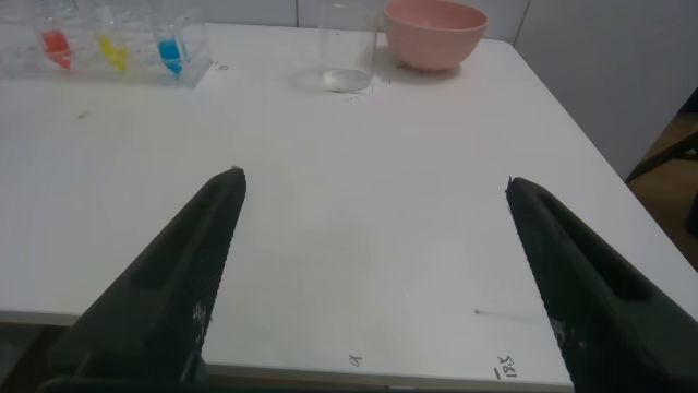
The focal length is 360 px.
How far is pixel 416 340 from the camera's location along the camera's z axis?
0.223 meters

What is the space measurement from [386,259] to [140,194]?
0.222m

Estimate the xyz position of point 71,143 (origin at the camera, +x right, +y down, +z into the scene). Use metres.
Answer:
(-0.286, -0.059, 0.364)

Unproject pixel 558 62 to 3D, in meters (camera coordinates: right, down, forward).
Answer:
(0.406, -0.263, 0.671)

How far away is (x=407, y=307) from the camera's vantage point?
240mm

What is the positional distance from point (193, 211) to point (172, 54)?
1.406ft

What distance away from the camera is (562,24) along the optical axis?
2.044ft

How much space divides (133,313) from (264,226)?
8.77 inches

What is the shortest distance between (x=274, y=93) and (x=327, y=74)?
7.4 cm

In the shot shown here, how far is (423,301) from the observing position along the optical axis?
24.3 centimetres

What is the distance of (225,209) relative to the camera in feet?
0.340

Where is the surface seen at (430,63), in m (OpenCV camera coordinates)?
(0.116, -0.189, 0.489)

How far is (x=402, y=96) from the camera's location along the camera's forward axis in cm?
46.3

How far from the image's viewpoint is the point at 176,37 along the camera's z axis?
16.96 inches

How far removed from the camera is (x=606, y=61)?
667mm

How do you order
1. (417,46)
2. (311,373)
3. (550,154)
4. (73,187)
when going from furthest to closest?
1. (417,46)
2. (550,154)
3. (73,187)
4. (311,373)

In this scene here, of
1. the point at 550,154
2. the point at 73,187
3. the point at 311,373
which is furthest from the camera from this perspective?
the point at 550,154

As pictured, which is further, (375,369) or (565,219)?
(375,369)

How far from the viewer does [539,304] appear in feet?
0.806

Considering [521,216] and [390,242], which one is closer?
[521,216]

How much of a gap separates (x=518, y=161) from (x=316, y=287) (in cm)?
25.8

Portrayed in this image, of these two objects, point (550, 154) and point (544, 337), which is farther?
point (550, 154)

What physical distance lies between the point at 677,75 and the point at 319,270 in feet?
2.747
